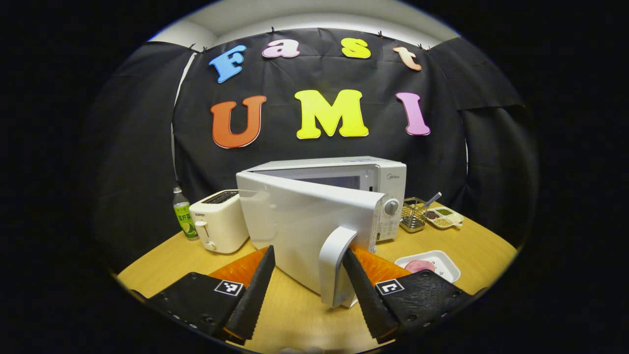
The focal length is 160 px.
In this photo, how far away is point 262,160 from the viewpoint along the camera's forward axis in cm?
67.0

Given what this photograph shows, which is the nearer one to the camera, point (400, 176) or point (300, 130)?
point (400, 176)

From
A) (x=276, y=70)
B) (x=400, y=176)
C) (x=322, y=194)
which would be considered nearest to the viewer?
(x=322, y=194)

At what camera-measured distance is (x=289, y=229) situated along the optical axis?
19.3 cm

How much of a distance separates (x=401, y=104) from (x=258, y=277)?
90.6cm

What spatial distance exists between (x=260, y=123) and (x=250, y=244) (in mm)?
568

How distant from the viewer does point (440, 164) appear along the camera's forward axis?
2.212 ft

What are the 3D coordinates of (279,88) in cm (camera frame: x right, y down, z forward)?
(-16.3, -49.7, 63.0)

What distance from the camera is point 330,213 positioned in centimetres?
14.3

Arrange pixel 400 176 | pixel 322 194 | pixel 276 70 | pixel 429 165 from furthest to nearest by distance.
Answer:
pixel 429 165, pixel 276 70, pixel 400 176, pixel 322 194

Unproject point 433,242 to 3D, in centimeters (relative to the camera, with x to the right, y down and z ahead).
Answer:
(33.5, 20.1, 31.0)

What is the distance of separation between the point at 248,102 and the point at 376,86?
65.1 cm

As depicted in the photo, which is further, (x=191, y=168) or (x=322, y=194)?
(x=191, y=168)

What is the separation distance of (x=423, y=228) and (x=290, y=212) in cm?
45.7

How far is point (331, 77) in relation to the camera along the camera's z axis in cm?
63.3

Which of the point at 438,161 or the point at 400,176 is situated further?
the point at 438,161

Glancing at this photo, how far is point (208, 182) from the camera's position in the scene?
64.6cm

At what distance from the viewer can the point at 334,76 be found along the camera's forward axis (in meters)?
0.632

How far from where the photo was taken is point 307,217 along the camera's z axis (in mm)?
164

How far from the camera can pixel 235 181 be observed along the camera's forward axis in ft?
2.175

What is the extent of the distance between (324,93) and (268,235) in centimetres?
71.2

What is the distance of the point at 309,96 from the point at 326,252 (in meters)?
0.734

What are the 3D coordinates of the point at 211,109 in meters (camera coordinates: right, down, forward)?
(-0.518, -0.400, 0.600)
